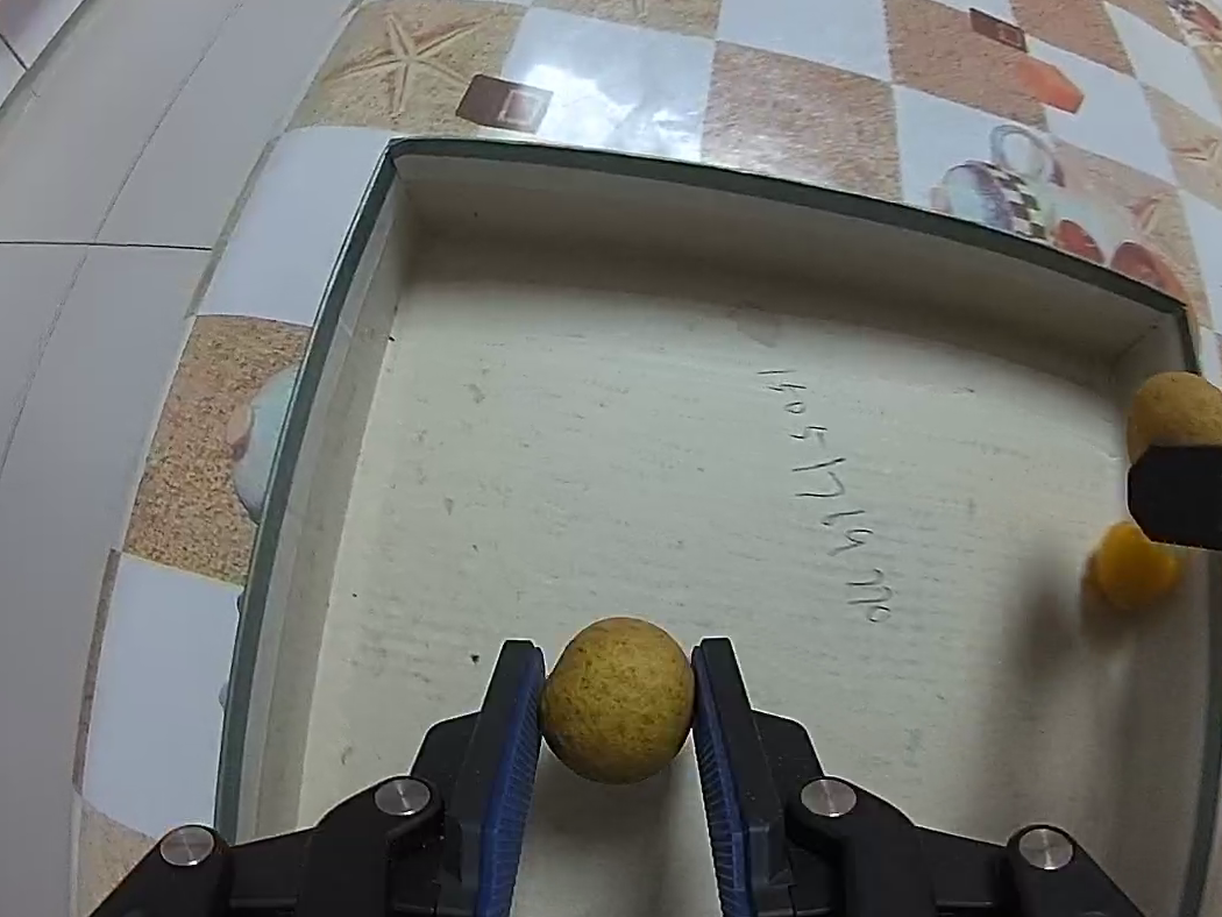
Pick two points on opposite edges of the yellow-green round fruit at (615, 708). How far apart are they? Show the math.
Actual span ≈ 2.7 cm
Edges: (582, 775), (657, 627)
Span in the image = √((657 - 582)² + (775 - 627)²) = 166 px
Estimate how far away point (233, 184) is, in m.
0.847
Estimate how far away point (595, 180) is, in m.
0.150
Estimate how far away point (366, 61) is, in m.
0.191
